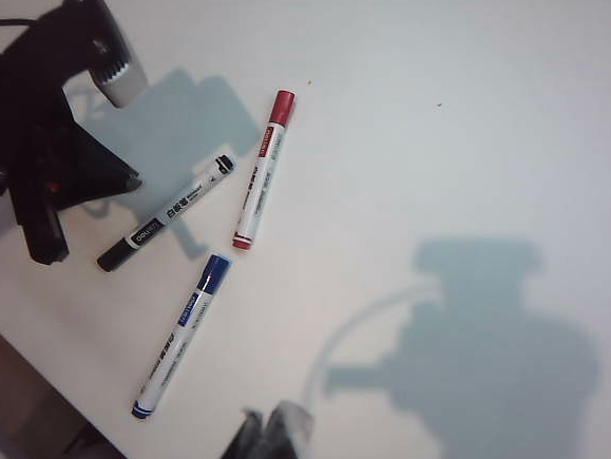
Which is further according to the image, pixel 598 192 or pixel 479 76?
pixel 479 76

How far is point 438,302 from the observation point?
39.0cm

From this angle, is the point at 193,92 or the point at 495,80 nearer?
the point at 495,80

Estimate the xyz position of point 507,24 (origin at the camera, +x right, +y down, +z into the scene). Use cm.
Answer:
(17.7, -18.0, 42.1)

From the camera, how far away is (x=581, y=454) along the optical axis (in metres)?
0.36

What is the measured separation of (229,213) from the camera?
426 mm

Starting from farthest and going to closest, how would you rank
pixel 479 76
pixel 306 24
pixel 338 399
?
pixel 306 24 > pixel 479 76 > pixel 338 399

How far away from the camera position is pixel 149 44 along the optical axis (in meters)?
0.46

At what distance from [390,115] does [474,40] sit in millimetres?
99

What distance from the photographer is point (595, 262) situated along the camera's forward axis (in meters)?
0.38

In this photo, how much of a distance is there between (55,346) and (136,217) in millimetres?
131

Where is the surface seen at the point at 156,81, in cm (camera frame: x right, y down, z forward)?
(-14.0, -14.0, 45.7)

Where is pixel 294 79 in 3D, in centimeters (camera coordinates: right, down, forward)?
(-1.0, -13.7, 43.9)

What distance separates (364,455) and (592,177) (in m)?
0.29

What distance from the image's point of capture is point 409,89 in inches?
16.67

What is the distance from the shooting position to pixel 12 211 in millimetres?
453

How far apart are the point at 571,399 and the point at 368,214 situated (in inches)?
8.30

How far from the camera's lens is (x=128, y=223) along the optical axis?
43.6cm

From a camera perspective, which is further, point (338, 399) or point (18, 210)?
point (338, 399)

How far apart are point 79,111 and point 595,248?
471 mm

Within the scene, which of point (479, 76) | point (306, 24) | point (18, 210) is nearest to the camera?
point (18, 210)

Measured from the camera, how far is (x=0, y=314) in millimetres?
436
